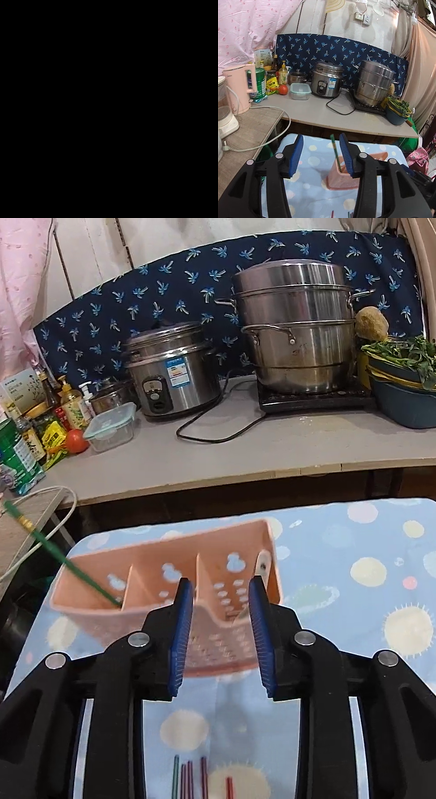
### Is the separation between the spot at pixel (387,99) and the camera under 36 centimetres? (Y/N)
N

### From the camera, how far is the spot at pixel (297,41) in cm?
81.9

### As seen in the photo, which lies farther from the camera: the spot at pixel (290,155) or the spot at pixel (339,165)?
spot at pixel (339,165)

